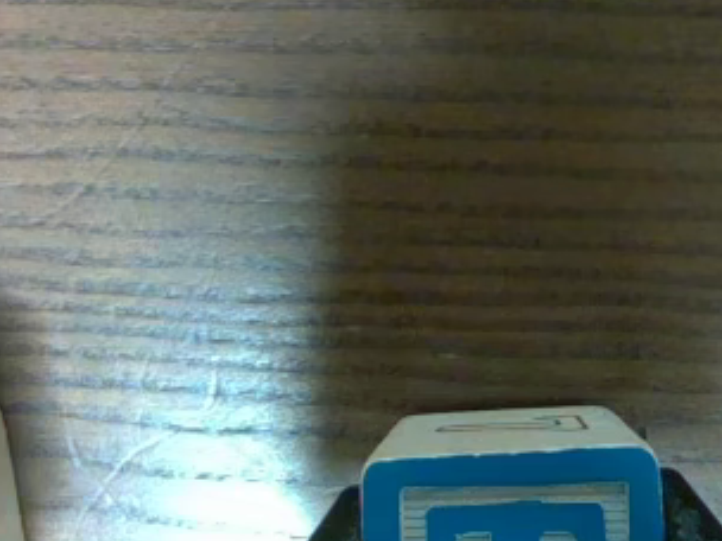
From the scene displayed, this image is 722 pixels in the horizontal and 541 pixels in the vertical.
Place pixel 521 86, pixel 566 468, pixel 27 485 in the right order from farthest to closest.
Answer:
pixel 27 485
pixel 521 86
pixel 566 468

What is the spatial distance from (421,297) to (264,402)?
27 mm

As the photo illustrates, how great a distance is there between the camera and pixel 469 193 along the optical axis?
4.02 inches

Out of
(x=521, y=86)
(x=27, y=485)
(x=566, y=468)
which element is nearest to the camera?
(x=566, y=468)

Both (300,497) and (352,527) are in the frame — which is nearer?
(352,527)

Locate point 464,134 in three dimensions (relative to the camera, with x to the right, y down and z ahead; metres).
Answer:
(0.014, -0.018, 0.101)

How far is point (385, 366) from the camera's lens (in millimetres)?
108

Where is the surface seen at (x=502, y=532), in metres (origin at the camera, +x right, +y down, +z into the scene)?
(0.014, 0.026, 0.074)

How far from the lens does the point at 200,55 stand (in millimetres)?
104

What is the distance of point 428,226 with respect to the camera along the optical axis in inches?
4.08

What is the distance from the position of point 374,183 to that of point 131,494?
5.7 cm

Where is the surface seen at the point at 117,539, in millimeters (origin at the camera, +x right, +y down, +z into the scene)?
(-34, 39, 118)

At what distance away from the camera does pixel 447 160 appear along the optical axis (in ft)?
0.334

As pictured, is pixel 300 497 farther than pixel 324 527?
Yes

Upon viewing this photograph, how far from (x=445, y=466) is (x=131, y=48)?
0.067m

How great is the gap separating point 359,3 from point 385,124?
16 millimetres

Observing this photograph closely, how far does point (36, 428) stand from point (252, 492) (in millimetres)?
31

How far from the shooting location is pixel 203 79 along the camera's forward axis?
0.344ft

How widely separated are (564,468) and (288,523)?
0.053 m

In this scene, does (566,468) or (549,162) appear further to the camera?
(549,162)

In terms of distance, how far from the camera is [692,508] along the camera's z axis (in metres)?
0.078

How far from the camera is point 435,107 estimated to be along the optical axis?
0.331 feet

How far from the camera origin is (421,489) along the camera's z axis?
76 mm
